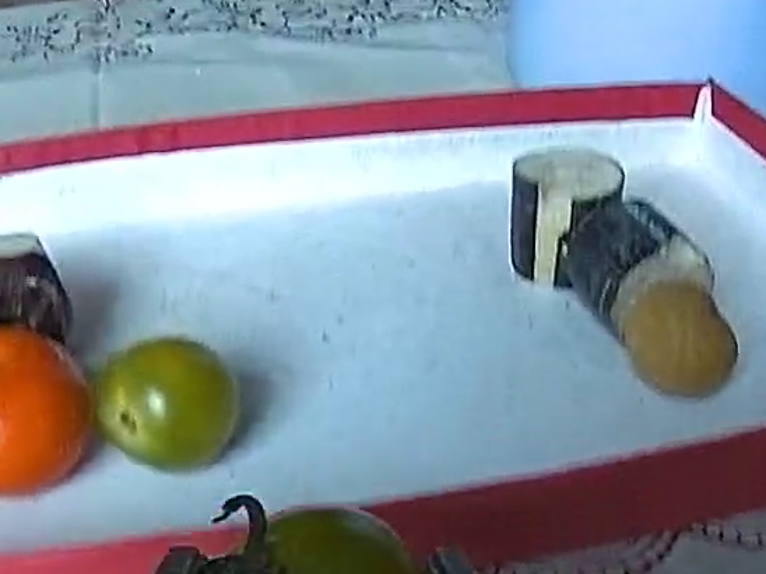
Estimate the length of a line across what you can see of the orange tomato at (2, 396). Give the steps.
Real span ≈ 4.1 cm
Edges: (2, 326), (2, 495)
Apparent span = 495 - 326 = 169 px
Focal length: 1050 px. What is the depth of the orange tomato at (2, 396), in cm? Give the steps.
Depth = focal length · real span / apparent span = 1050 · 4.1 / 169 = 25.5 cm
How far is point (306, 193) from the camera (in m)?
0.369
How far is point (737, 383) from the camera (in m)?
0.276
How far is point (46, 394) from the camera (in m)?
0.240
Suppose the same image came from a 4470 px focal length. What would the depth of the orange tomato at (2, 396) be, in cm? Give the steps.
Depth = focal length · real span / apparent span = 4470 · 4.1 / 169 = 108.4 cm
